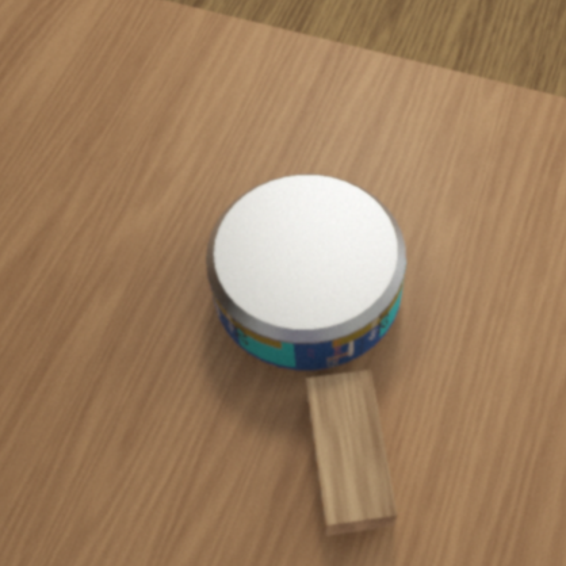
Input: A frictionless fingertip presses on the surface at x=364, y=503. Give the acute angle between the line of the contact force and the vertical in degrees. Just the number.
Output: 0
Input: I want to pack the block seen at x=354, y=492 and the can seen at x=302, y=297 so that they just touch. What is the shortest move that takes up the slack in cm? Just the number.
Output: 0.8
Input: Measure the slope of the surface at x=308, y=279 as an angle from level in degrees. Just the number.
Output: 0
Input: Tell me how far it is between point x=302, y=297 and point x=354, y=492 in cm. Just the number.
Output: 8.0
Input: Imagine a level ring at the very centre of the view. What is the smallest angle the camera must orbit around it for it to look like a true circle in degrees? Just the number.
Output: 31
